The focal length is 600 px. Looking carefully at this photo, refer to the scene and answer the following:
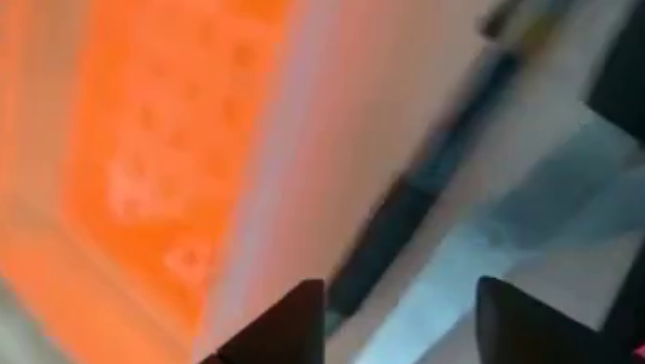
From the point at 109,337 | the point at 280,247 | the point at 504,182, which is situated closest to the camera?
the point at 504,182

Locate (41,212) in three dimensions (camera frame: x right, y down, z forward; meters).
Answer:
(-0.120, 0.013, 0.258)

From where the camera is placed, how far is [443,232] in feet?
0.435

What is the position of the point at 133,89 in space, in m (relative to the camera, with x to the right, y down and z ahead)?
(-0.065, -0.032, 0.207)

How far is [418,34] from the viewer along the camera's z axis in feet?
0.446

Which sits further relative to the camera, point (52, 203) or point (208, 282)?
point (52, 203)

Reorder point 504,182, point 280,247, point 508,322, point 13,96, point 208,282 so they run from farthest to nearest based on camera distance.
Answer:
point 13,96 > point 208,282 > point 280,247 > point 504,182 > point 508,322

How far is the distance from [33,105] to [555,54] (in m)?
0.217

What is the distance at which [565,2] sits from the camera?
0.108 metres

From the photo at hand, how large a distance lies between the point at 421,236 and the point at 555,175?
0.035 meters

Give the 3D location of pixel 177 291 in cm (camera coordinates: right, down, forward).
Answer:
(-5.0, 3.8, 20.5)

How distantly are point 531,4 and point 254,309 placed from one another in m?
0.117

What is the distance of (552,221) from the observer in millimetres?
115

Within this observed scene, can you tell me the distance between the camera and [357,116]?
14.8 centimetres

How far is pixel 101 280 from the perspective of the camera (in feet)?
0.768

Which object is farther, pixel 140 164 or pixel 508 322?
pixel 140 164

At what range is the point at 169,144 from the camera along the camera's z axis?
197 mm

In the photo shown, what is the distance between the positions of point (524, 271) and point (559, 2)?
53 mm

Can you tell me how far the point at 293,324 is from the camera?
0.083 metres

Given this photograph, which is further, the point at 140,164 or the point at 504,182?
the point at 140,164

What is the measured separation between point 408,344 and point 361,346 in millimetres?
16

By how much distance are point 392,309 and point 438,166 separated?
0.129 feet

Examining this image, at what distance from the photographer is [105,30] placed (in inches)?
8.38
